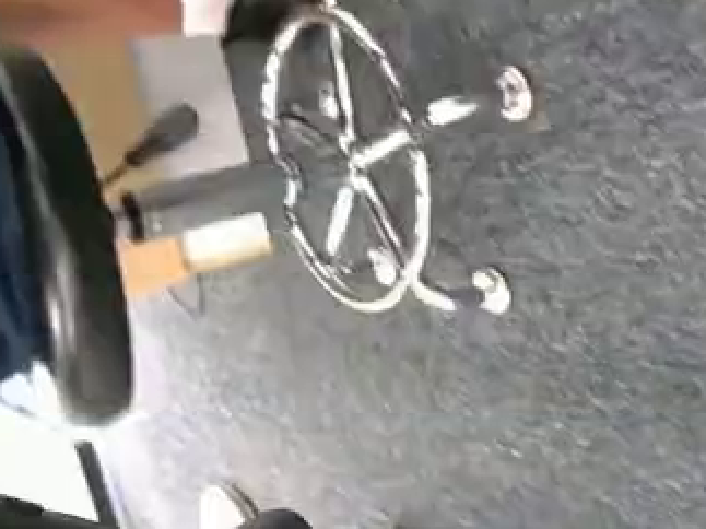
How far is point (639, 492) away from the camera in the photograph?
822 millimetres

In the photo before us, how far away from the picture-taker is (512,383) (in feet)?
3.110

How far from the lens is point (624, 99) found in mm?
721

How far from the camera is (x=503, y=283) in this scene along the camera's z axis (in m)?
0.914

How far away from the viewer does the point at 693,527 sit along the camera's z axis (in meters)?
0.774

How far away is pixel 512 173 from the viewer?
859mm

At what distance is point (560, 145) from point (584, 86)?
0.195 ft

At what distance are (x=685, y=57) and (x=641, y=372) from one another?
26.5cm

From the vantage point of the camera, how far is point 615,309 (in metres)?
0.790

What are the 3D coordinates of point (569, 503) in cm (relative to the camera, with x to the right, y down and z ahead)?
(21.7, 24.0, 91.9)

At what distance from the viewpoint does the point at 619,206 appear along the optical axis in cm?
75.2

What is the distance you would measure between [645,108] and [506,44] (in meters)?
0.162

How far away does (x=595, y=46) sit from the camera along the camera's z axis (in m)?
0.731

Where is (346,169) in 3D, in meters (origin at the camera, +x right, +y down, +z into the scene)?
(-0.005, -0.092, 0.947)

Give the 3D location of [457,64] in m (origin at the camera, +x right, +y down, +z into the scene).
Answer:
(0.098, -0.183, 0.886)
